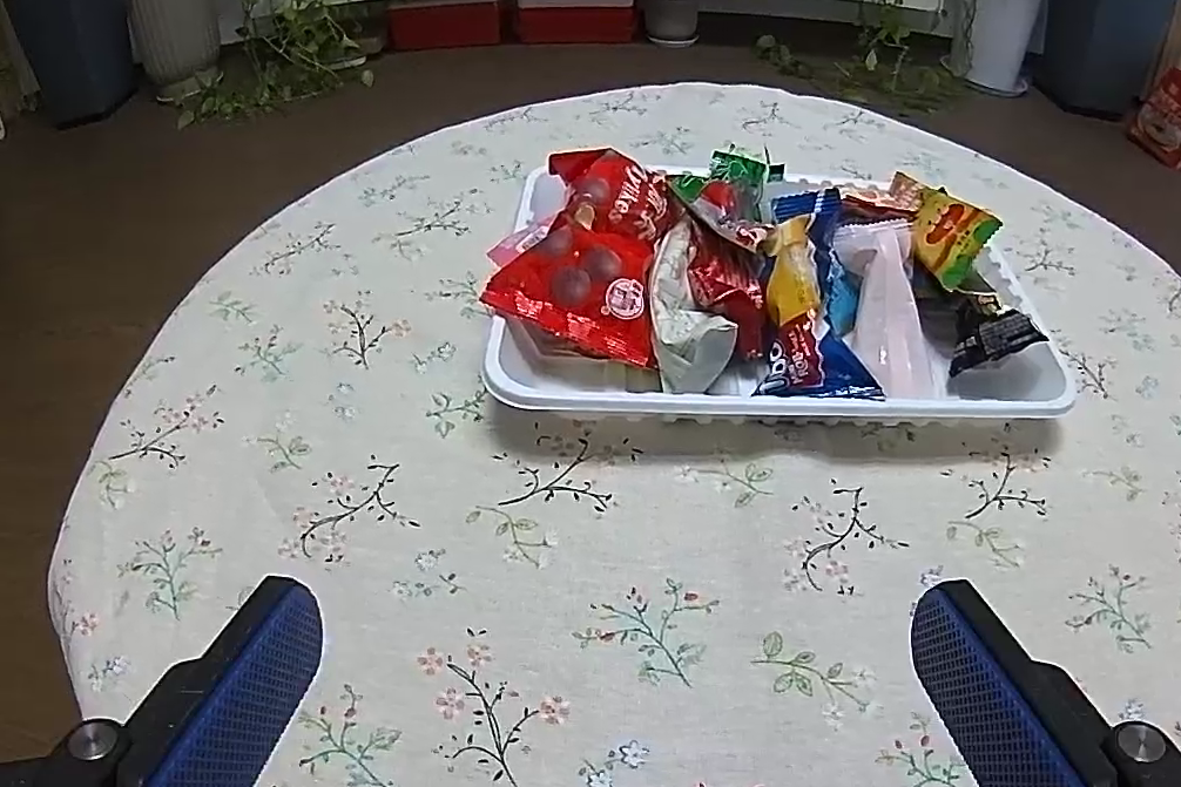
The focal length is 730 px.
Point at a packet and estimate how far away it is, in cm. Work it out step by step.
Pixel: (580, 287)
Endpoints: (564, 339), (603, 231)
Apparent span = sqrt((603 - 564)^2 + (339 - 231)^2) = 115 px
Actual span: about 5.2 cm
Depth = focal length * actual span / apparent span = 730 * 5.2 / 115 = 33.0 cm
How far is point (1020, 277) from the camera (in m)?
0.41
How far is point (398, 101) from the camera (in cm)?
169.8
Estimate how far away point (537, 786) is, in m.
0.21
